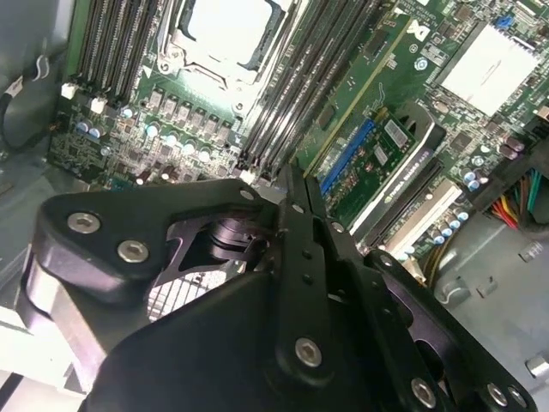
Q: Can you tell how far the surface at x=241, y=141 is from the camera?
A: Around 0.256 m.
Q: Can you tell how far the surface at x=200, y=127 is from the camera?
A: Around 0.251 m.
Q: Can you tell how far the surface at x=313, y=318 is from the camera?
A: Around 0.074 m.
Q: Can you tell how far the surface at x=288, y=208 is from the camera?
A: Around 0.128 m.
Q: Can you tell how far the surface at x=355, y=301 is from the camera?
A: Around 0.092 m.
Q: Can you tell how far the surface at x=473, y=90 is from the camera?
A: Around 0.217 m.
